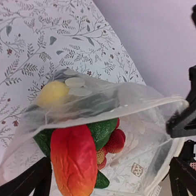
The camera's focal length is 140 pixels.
> State the distance between the gripper fingertips and the strawberry at column 115, row 141.
11.7cm
